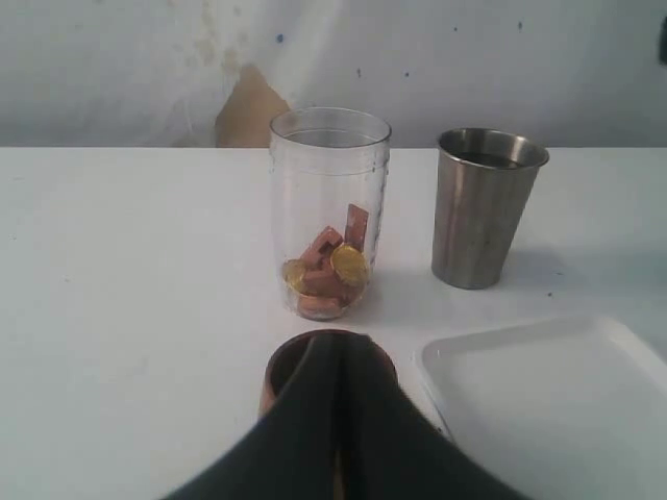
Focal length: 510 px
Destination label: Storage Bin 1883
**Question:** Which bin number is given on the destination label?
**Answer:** The destination label gives bin number 1883.

**Question:** Figure out whether the steel tumbler at (485, 208) or point (89, 63) is nearer the camera.
**Answer:** steel tumbler at (485, 208)

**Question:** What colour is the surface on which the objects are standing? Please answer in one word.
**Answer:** White

**Question:** How far away does point (206, 459) sit from the point where this was shot, in inches?
**Answer:** 11.8

**Question:** Point (208, 256) is how far from the camera, in inches?
**Answer:** 19.1

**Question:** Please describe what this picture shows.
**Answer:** The picture shows a clear container holding reddish-brown blocks and gold-coloured round pieces, alongside a metal tumbler, a brown cup and a white tray, with a dark gripper in the foreground.

